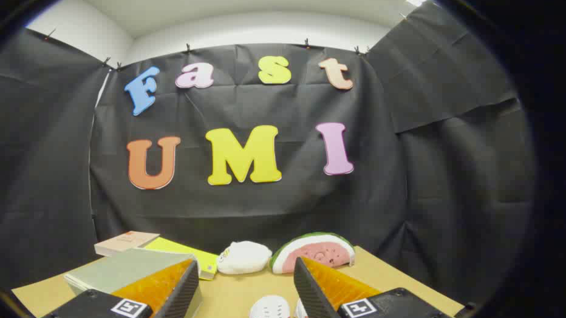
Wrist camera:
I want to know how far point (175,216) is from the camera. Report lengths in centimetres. Approx. 79.2cm
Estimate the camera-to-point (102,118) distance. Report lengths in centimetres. Approx. 77.5cm
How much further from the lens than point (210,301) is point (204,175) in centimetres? Approx. 52.9cm
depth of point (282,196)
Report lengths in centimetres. Approx. 88.8cm
